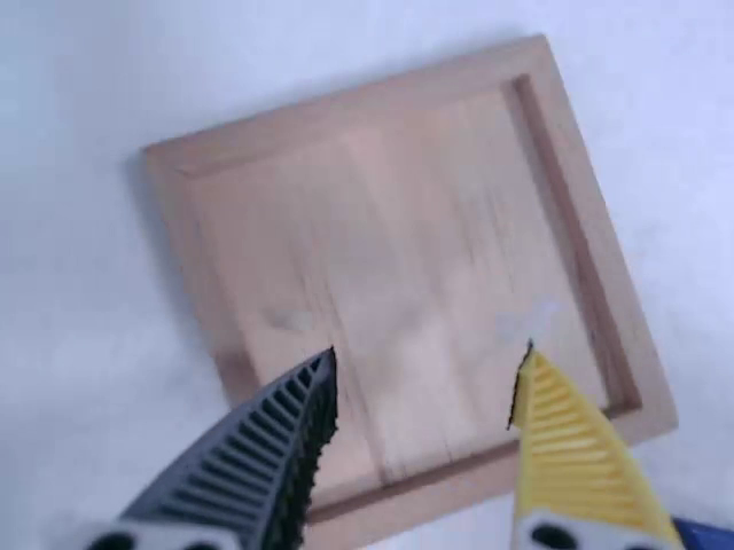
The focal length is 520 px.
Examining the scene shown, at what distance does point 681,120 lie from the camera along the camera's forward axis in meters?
0.165

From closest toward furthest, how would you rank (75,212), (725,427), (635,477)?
(635,477)
(75,212)
(725,427)

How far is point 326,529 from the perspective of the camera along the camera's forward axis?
150 millimetres

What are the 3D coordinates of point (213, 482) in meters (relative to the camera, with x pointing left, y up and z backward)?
(0.025, -0.033, -0.084)

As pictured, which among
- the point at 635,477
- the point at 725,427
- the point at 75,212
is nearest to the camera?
the point at 635,477

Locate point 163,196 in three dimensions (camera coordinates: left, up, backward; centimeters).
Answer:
(5.6, 2.2, -14.2)

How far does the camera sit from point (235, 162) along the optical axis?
145 millimetres

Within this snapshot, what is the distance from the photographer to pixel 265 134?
14.5 centimetres

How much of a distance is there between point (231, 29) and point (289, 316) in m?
0.084

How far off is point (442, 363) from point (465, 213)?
4.6 centimetres

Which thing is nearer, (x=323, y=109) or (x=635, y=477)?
(x=635, y=477)

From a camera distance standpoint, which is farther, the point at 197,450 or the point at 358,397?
the point at 358,397

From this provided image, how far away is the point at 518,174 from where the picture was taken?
158 millimetres

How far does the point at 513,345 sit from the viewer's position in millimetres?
157

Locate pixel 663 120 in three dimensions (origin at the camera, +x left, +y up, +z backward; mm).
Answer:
(-94, 49, -164)

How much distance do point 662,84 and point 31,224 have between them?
0.631ft

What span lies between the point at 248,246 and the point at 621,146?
4.67 inches

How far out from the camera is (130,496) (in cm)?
14.4

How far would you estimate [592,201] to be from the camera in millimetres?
155

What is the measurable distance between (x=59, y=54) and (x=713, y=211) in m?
0.201

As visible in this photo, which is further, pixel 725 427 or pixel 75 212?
pixel 725 427

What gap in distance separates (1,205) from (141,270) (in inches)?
1.61

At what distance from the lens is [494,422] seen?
6.15 inches
